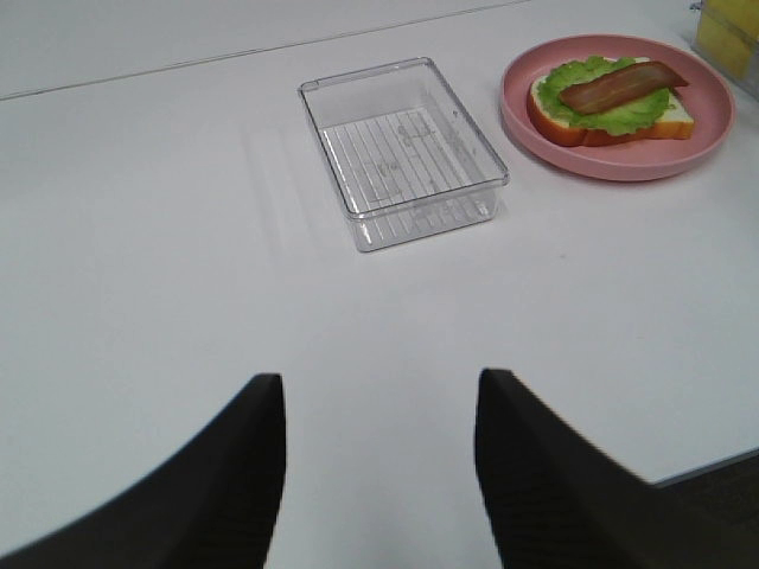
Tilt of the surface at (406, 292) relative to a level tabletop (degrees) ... 0
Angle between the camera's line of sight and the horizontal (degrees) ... 52
